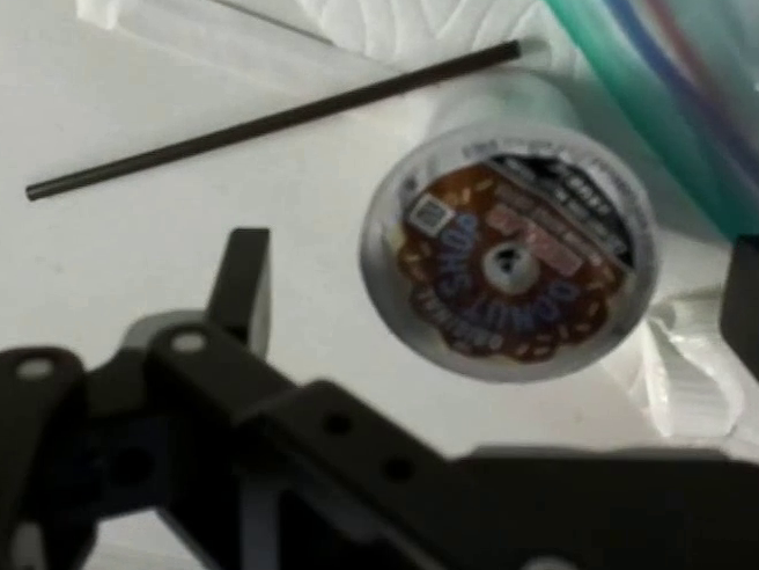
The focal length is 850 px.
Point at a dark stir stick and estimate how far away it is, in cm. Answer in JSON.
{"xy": [273, 119], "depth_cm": 18.5}
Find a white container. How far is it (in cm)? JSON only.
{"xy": [513, 262], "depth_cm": 14.2}
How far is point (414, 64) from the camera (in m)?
0.176
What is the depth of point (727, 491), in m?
0.091
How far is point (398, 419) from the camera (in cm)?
22.4
